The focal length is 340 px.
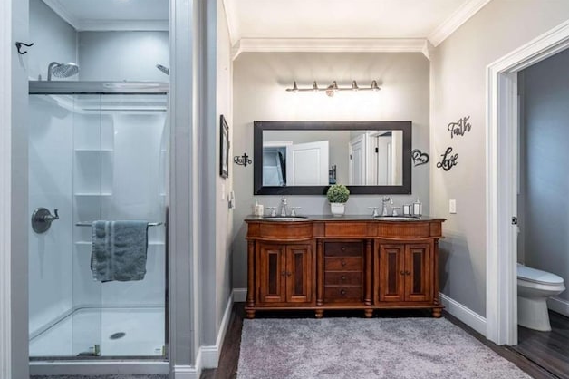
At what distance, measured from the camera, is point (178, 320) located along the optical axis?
186 centimetres

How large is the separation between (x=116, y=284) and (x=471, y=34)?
3.66 meters

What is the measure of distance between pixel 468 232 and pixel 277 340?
1.78 metres

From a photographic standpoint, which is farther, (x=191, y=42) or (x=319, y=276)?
(x=319, y=276)

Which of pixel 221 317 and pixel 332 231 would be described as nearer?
pixel 221 317

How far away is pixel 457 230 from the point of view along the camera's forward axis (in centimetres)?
298

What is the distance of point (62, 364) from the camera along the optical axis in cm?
203

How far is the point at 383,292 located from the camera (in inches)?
115

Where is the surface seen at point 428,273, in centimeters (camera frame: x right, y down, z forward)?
(125, 73, 294)

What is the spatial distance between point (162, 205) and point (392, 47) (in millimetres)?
2736

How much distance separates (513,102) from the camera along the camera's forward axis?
2.45 m

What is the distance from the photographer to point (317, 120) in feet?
11.5

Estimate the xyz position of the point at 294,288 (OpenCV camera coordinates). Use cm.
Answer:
(8, 86, 293)

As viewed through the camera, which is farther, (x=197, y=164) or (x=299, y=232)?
(x=299, y=232)

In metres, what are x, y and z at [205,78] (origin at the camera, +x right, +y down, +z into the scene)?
(-0.50, -0.70, 2.12)

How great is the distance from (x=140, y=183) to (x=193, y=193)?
4.20 ft

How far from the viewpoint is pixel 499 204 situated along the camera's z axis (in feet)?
8.02

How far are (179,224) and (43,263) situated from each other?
164cm

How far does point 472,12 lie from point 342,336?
2.79 metres

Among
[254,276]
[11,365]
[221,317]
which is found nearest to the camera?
[11,365]

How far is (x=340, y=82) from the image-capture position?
11.5 feet

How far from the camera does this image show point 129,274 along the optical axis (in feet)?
7.79

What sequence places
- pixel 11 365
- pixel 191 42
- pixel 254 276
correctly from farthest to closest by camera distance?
pixel 254 276 > pixel 191 42 > pixel 11 365
